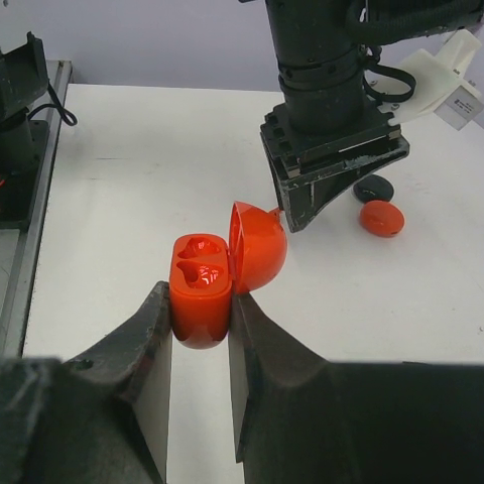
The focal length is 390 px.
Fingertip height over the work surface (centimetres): 17.2
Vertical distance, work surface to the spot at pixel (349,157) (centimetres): 13.5
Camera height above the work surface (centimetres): 29.1
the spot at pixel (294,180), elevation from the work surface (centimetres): 11.6
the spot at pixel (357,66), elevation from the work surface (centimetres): 19.7
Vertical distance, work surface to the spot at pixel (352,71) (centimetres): 19.5
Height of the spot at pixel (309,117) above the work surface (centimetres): 15.9
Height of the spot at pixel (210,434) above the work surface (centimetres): 0.0
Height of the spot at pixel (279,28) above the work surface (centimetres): 21.3
